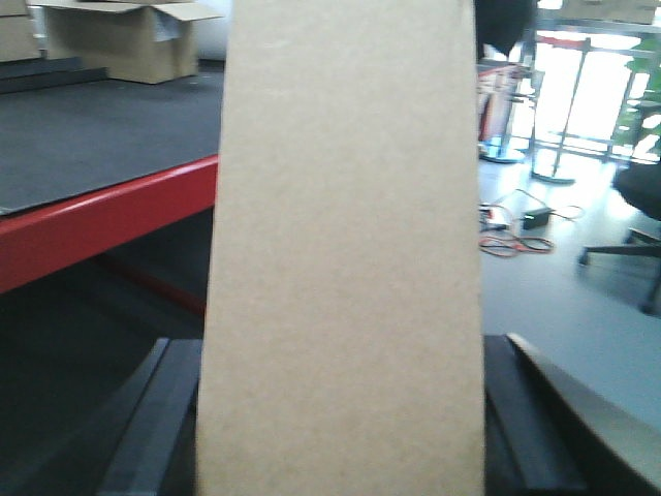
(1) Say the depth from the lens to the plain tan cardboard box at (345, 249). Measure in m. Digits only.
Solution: 0.085
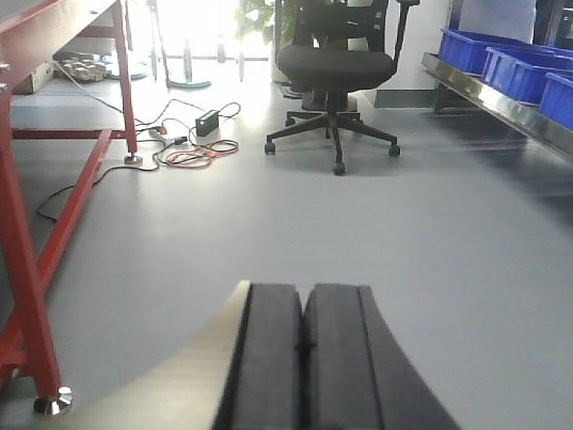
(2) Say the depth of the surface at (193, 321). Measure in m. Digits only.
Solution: 1.422
